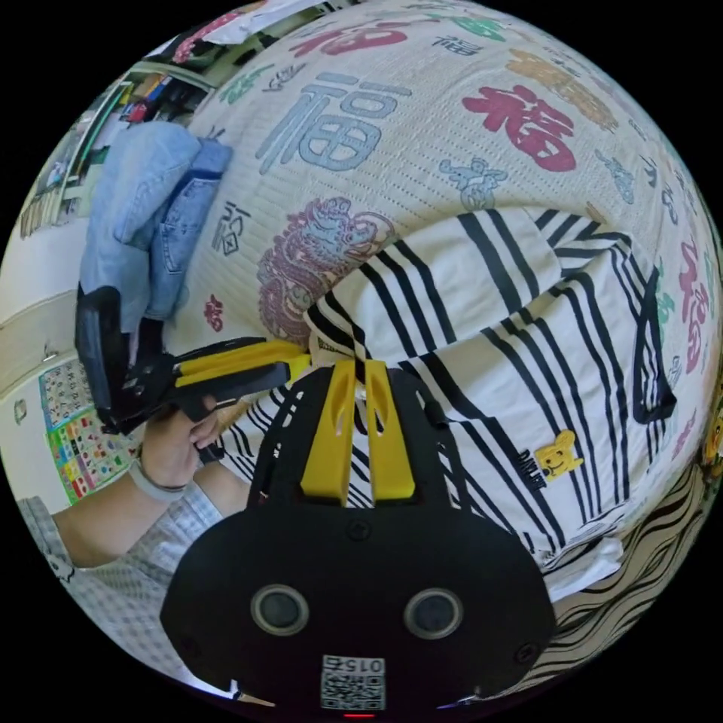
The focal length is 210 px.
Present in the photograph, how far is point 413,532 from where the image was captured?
4.4 cm

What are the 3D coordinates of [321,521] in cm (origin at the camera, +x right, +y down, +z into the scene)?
(-1.1, 4.0, 4.6)

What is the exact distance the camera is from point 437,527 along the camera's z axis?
4.4 cm

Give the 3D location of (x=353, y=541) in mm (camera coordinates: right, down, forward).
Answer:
(-3, 42, 42)

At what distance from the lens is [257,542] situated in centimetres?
3.9

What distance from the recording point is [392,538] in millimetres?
43

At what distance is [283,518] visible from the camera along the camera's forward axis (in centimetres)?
4.6

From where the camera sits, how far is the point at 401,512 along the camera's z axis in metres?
0.05

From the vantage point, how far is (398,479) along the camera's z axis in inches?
2.46

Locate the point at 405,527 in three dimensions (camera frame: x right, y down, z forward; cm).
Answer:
(1.0, 4.1, 4.5)

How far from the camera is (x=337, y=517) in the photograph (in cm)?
4.7

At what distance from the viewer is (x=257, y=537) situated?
41mm
